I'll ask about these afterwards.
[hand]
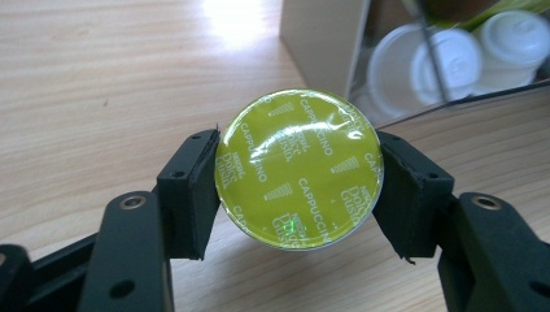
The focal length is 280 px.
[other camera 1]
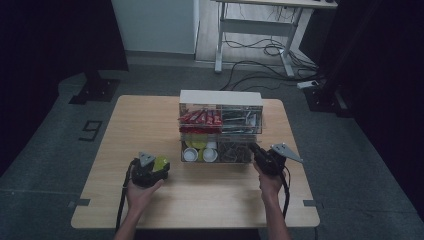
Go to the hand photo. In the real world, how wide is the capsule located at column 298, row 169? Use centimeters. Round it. 5 centimeters
